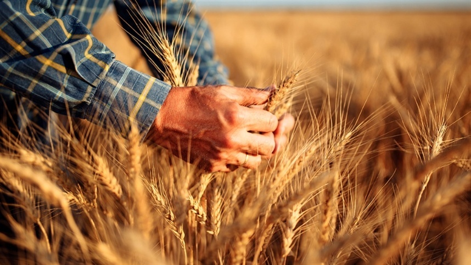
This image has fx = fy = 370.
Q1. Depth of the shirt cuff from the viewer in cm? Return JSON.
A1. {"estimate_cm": 39.7}

